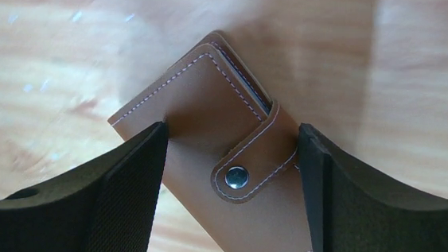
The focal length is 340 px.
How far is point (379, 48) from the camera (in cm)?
14.5
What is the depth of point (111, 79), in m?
0.181
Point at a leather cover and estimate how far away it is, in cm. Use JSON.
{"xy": [231, 127], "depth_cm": 14.5}
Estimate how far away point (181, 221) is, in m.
0.207
